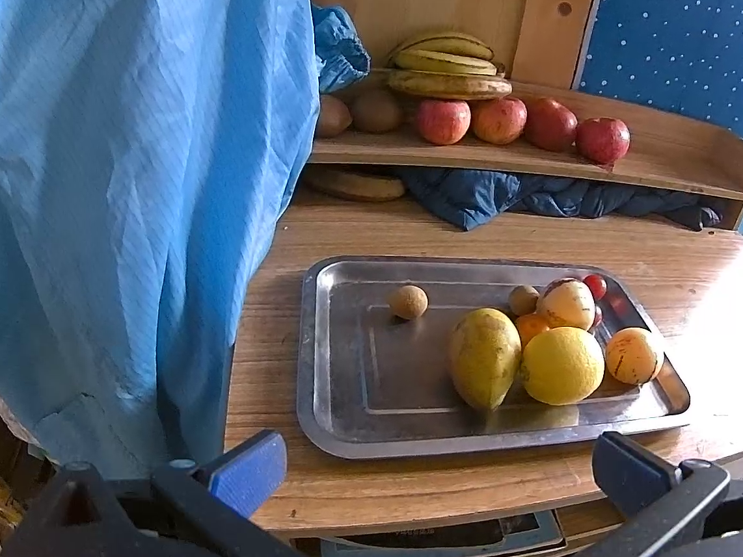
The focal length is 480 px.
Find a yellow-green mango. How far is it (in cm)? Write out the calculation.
Pixel: (483, 358)
Opposite edges: (484, 308), (484, 412)
Size in the image = 412 - 308 = 104 px
Real size ≈ 7.0 cm
Distance from the camera = focal length · real size / size in the image = 480 · 7.0 / 104 = 32.3 cm
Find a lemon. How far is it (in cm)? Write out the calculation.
Pixel: (562, 364)
Opposite edges: (563, 327), (563, 405)
Size in the image = 405 - 327 = 78 px
Real size ≈ 5.4 cm
Distance from the camera = focal length · real size / size in the image = 480 · 5.4 / 78 = 33.2 cm
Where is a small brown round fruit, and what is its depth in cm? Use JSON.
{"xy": [408, 301], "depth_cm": 37.6}
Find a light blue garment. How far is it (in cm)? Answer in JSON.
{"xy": [95, 159], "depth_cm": 22.6}
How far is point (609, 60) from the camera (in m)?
0.560
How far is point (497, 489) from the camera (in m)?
0.279
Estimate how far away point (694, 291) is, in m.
0.496
